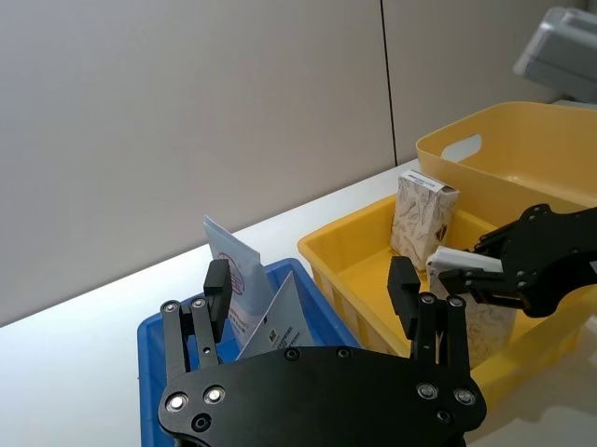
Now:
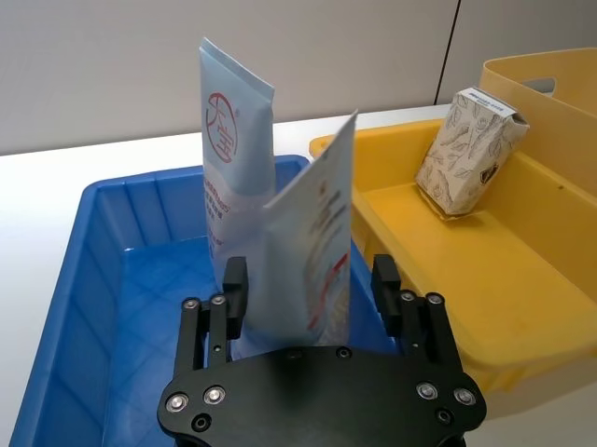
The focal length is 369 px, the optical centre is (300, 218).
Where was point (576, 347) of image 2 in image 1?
[513, 369]
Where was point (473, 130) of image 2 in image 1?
[419, 203]
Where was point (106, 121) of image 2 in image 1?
[131, 254]
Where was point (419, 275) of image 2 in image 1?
[395, 339]
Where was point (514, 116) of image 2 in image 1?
[444, 188]
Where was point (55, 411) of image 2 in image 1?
out of view
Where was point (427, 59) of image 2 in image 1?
[378, 133]
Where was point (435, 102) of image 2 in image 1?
[396, 164]
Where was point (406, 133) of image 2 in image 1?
[371, 213]
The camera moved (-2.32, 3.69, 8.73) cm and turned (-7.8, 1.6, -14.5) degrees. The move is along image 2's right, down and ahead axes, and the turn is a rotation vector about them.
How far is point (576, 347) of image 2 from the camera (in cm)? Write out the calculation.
Match in image 1: (513, 369)
Lens distortion: small
Without the rotation = (513, 369) rotated by (7.8, -1.6, 14.5) degrees = (454, 355)
Shift in x = 454 - 576 = -122 px
Pixels from centre = 454 - 300 = 154 px
Depth = (focal length × move right - pixels from centre × move ahead) / shift = (369 × (-2.32) - 154 × 8.73) / (-122) = (-856.08 - 1344.42) / (-122) = -2200.5 / (-122) = 18.0 cm
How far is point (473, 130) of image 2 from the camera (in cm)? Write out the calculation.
Match in image 1: (419, 203)
Lens distortion: small
Without the rotation = (419, 203) rotated by (7.8, -1.6, 14.5) degrees = (415, 182)
Shift in x = 415 - 473 = -58 px
Pixels from centre = 415 - 300 = 115 px
Depth = (focal length × move right - pixels from centre × move ahead) / shift = (369 × (-2.32) - 115 × 8.73) / (-58) = (-856.08 - 1003.95) / (-58) = -1860.03 / (-58) = 32.1 cm
